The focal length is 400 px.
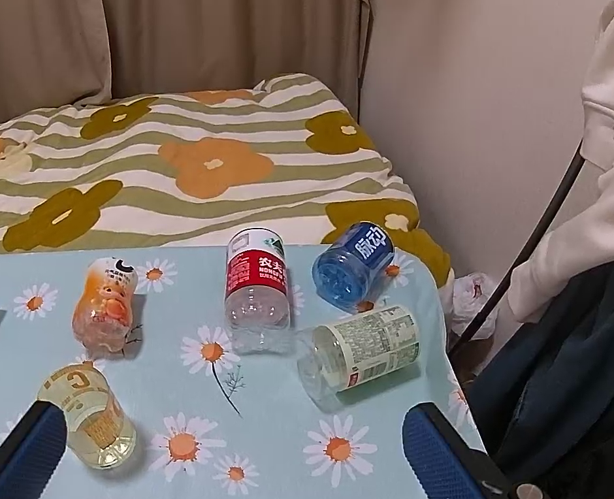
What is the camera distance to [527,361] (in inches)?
12.39

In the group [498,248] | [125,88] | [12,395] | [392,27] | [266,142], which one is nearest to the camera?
[12,395]

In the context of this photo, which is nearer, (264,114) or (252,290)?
(252,290)

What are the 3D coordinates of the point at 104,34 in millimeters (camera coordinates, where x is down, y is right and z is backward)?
(-788, -664, -1144)

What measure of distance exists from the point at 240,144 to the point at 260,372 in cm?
84.4

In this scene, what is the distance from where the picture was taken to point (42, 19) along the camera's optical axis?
3.531 ft

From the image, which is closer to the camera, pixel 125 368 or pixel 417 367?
pixel 125 368

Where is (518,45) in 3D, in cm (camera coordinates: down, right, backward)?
(-43.1, 46.3, -68.0)

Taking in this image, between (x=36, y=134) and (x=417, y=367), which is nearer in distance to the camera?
(x=417, y=367)

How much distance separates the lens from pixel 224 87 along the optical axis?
155.7 centimetres

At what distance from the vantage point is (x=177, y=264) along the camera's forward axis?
18.41 inches

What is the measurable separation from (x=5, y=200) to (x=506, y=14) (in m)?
1.31

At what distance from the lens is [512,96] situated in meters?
0.74

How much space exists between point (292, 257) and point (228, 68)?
1.29 meters

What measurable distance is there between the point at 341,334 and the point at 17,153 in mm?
1207

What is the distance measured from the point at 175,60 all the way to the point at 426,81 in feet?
3.14

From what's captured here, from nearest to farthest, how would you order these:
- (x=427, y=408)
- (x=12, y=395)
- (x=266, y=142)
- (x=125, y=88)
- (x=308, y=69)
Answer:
(x=427, y=408)
(x=12, y=395)
(x=266, y=142)
(x=125, y=88)
(x=308, y=69)

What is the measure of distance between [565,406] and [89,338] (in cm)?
44.2

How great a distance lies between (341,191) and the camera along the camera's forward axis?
849 mm

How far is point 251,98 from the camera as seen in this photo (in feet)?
4.59

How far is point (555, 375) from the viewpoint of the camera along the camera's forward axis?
11.08 inches

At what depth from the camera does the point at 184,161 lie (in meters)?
0.98

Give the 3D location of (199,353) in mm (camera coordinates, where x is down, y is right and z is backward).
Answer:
(102, -105, -378)
